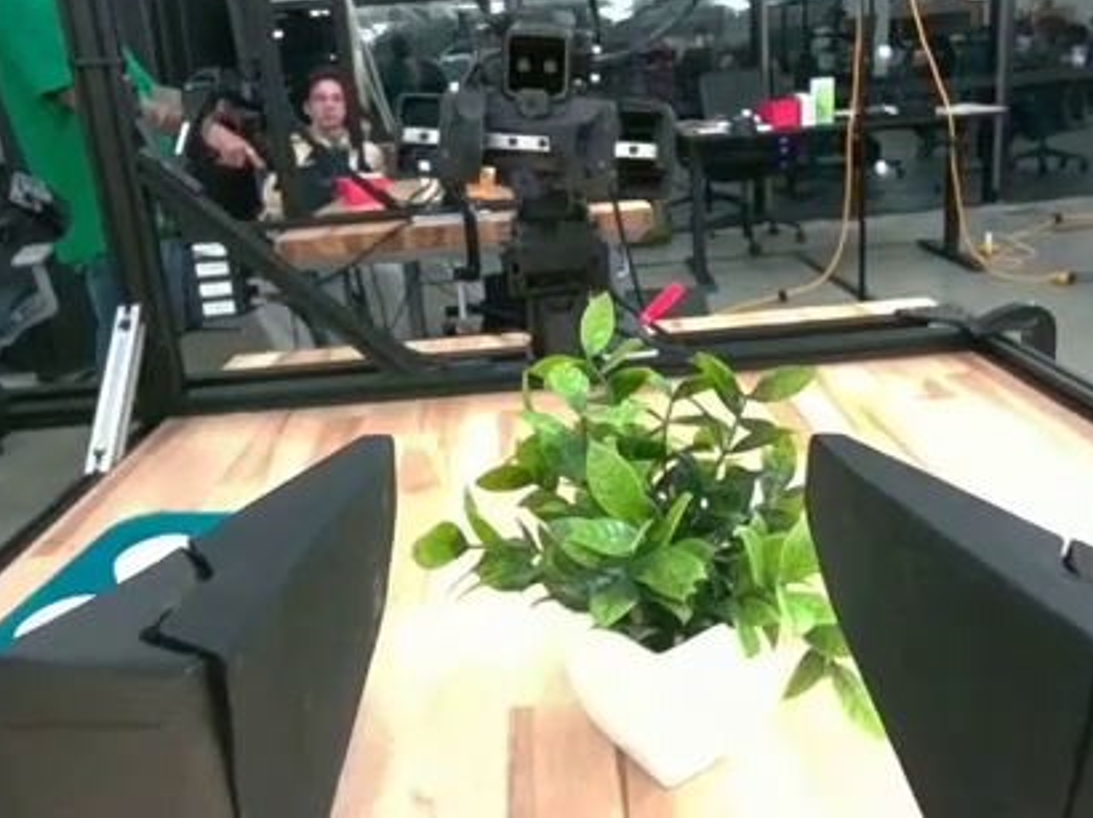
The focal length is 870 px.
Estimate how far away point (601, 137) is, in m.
0.55
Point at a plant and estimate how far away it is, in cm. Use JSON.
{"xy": [665, 547], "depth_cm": 29.2}
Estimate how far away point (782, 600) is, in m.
0.27
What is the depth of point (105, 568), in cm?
42.8
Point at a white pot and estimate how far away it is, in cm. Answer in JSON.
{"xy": [678, 702], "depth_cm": 32.4}
